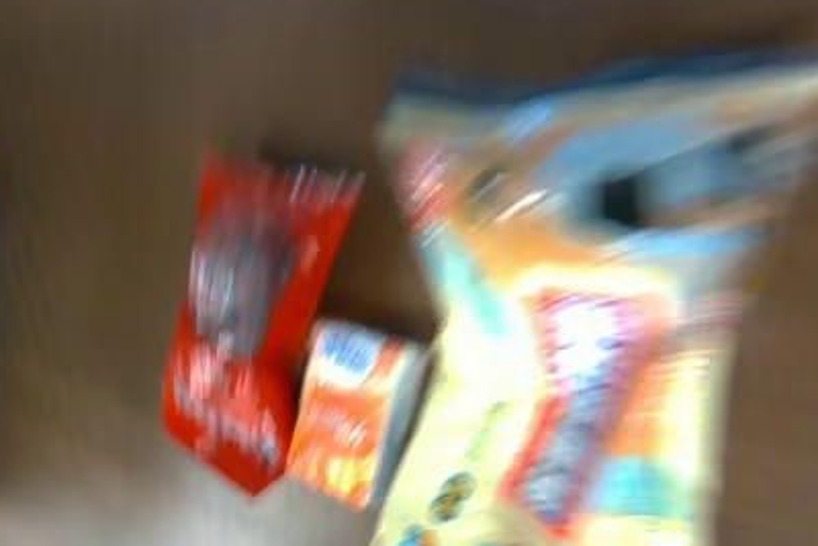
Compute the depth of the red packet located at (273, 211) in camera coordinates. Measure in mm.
roughly 328 mm
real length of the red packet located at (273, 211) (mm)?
roughly 160 mm
